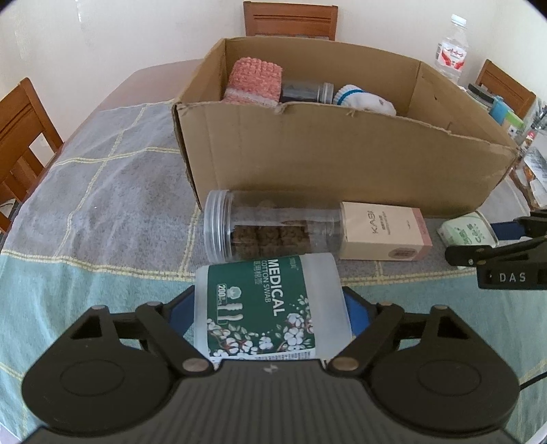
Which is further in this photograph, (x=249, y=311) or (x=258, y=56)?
(x=258, y=56)

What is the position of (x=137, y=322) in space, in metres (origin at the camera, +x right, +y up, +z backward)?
(-0.050, -0.035, -0.081)

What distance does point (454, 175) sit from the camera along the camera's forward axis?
16.6 centimetres

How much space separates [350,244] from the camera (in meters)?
0.176

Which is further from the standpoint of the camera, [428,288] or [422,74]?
[422,74]

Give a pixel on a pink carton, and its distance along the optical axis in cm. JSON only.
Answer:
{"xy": [383, 232], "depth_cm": 17.9}

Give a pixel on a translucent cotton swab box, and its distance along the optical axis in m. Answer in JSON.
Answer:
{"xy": [263, 290], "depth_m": 0.132}

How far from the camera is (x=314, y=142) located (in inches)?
5.86

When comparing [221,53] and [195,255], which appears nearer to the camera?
[195,255]

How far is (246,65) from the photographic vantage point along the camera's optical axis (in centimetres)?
24.5

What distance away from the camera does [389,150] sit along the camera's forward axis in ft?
0.493

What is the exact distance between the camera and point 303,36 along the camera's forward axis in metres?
0.825

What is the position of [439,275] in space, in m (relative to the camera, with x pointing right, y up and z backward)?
(0.148, -0.040, -0.185)

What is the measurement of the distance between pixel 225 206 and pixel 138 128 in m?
0.249

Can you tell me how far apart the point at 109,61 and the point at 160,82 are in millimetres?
858

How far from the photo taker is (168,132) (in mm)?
291

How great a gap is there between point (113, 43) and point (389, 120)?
4.270 feet

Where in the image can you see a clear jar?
[270, 225]

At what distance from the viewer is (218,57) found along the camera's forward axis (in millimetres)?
226

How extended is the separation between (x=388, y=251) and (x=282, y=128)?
122 millimetres

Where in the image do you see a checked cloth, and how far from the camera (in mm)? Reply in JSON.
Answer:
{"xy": [103, 191], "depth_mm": 228}
